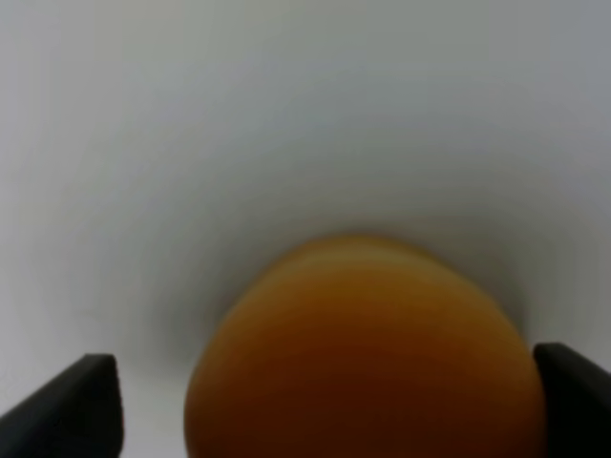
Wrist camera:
Need to know if the surface at (128,166) is further from the camera than the fruit at pixel (363,334).
=> Yes
Need to know if the surface at (563,320) is further from the camera than the surface at (52,432).
=> Yes
Work out how far the fruit at pixel (363,334) is from the surface at (517,155).
=> Approximately 1.9 inches
Using depth, how far is the surface at (52,432) from the surface at (128,166)?
=> Approximately 2.1 inches
For this image, determine the depth of the surface at (178,200).
=> Approximately 4.7 inches
Depth reading at the surface at (548,323)?
=> Approximately 4.9 inches
Can you tell how far the surface at (517,155) is from the camera?
=> Approximately 4.4 inches
depth from camera for the surface at (45,234)
=> Approximately 4.9 inches
